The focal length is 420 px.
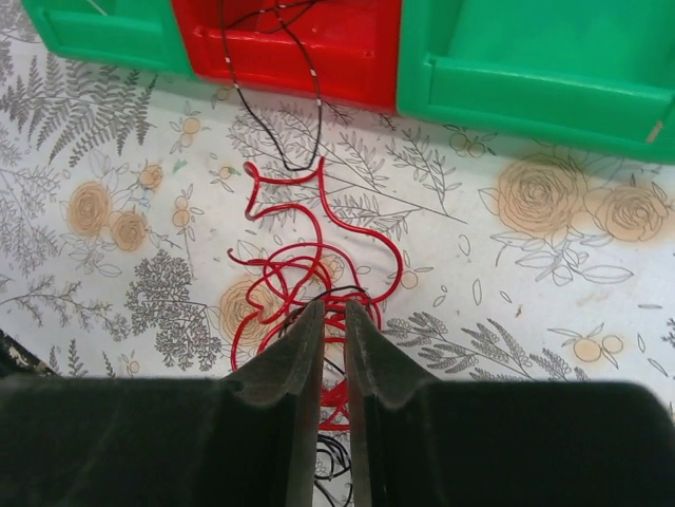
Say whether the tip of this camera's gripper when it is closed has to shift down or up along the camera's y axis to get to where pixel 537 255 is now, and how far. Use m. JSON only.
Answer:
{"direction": "up", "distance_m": 0.021}

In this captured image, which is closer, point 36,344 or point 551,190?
point 551,190

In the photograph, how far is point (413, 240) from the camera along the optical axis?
22.0 cm

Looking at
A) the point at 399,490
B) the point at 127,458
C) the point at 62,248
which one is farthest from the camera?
the point at 62,248

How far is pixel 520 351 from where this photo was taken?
200mm

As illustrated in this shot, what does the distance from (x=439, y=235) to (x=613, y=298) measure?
0.09 metres

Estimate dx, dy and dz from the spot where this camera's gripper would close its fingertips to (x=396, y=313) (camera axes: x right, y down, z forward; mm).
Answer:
(32, 10, 71)

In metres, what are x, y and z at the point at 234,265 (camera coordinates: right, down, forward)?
(-0.063, 0.005, 0.251)

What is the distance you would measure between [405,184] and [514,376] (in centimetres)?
11.1

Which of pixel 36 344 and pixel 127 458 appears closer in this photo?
pixel 127 458

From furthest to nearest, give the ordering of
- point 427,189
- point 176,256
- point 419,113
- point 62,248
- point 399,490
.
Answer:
point 62,248 → point 176,256 → point 427,189 → point 419,113 → point 399,490

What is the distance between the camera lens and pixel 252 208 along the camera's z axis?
251 mm

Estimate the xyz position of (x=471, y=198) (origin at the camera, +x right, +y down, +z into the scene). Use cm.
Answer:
(6.9, -3.1, 21.2)

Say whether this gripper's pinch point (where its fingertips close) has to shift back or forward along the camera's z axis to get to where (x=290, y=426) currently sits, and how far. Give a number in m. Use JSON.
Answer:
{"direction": "back", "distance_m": 0.083}

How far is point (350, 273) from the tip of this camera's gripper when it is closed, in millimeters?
81

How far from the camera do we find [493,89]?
173mm

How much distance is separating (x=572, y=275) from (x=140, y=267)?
0.25 m

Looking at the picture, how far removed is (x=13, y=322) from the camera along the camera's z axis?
305 mm

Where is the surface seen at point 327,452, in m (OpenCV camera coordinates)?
(-0.006, 0.106, 0.225)

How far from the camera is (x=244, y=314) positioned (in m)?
0.25

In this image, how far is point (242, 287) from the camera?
0.25m

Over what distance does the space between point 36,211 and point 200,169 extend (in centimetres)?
14.6

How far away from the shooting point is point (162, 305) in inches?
10.45

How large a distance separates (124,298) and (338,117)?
0.18 m

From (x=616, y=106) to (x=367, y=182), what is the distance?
0.385ft

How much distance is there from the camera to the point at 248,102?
25.7 centimetres

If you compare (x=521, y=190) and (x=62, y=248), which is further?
(x=62, y=248)
